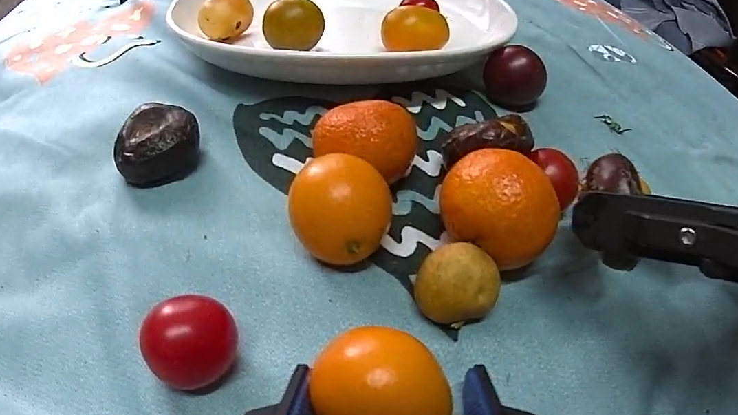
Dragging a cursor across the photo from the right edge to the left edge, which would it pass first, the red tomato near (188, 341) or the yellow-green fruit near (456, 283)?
the yellow-green fruit

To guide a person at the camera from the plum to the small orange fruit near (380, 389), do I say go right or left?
left

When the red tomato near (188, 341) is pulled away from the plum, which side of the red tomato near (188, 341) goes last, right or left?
right

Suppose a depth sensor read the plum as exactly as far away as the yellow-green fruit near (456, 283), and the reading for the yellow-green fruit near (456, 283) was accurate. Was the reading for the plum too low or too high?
too low

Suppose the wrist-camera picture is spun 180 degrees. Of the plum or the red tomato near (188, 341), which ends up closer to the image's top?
the red tomato

